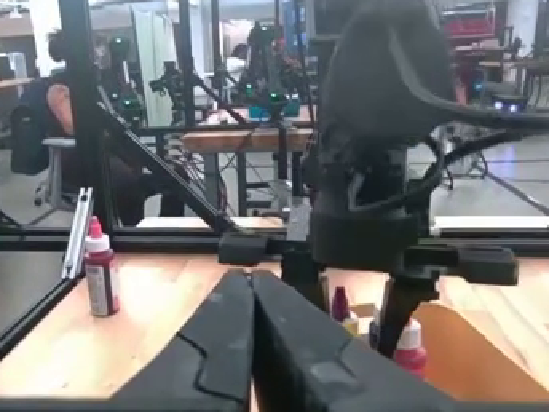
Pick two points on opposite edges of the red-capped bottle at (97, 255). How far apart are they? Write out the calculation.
Physical size ≈ 12.2 cm
Edges: (92, 216), (107, 316)
Apparent size = √((107 - 92)² + (316 - 216)²) = 101 px
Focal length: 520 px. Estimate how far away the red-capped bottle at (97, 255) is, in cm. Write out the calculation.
Depth = focal length × physical size / apparent size = 520 × 12.2 / 101 = 62.8 cm
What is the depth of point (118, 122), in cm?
79.4
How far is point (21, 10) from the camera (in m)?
4.143
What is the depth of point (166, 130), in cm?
229.2
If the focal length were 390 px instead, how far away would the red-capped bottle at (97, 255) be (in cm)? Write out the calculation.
Depth = focal length × physical size / apparent size = 390 × 12.2 / 101 = 47.1 cm
